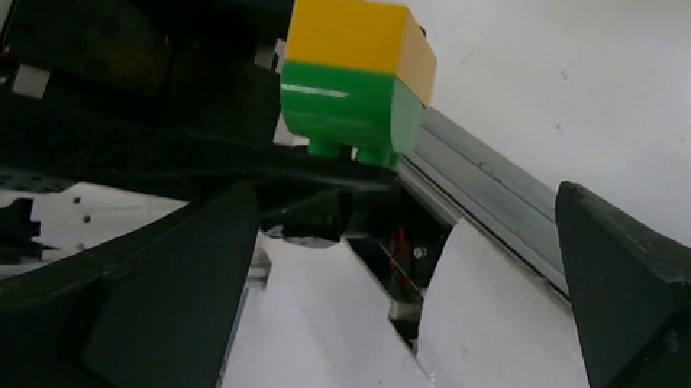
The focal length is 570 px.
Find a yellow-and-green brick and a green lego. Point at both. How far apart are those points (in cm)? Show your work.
Yellow-and-green brick: pixel (361, 62), depth ~ 15.6 cm
Green lego: pixel (338, 106), depth ~ 16.1 cm
Offset in the image plane ~ 1.4 cm
Depth offset = 16.1 - 15.6 = 0.5 cm
Total distance = sqrt(offset in the image plane**2 + depth offset**2) = sqrt(1.4**2 + 0.5**2) = 1.5 cm
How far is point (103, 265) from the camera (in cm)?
8.9
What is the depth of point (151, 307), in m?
0.093
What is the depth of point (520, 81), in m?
0.485
